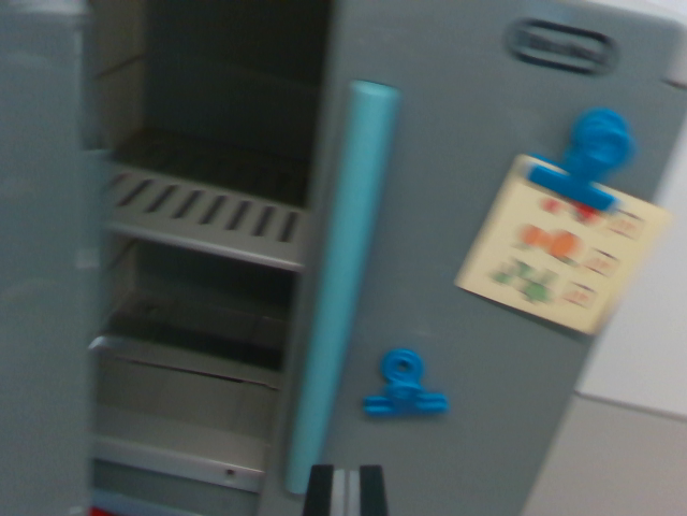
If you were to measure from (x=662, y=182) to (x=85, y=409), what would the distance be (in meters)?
0.29

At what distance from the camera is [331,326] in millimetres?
343

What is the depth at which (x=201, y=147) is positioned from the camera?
582 mm

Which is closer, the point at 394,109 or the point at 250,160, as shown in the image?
the point at 394,109

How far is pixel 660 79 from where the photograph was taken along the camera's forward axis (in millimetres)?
306

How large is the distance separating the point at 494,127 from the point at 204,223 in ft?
0.71

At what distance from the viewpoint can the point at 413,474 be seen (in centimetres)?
41.7

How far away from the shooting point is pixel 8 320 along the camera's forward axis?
0.823 ft

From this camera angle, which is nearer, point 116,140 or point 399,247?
point 399,247

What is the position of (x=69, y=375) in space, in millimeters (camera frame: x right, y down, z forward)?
(-113, 45, 269)

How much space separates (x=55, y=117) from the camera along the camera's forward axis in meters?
0.22

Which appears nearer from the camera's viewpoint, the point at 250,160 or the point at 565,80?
the point at 565,80

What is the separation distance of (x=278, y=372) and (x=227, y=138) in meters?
0.22

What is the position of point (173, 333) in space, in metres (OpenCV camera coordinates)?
(-0.169, 0.066, 0.633)

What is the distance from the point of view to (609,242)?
337 millimetres

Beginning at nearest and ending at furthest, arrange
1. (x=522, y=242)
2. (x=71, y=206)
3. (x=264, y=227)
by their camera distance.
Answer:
(x=71, y=206), (x=522, y=242), (x=264, y=227)

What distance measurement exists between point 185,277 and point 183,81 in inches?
7.80

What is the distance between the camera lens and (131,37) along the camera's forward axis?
0.55 m

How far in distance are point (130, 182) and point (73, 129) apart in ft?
0.91

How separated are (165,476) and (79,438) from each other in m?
0.21

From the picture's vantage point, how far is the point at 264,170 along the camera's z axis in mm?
559

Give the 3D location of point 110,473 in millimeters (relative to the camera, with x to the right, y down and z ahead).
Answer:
(-172, 150, 477)

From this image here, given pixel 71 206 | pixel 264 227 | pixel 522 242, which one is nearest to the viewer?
pixel 71 206
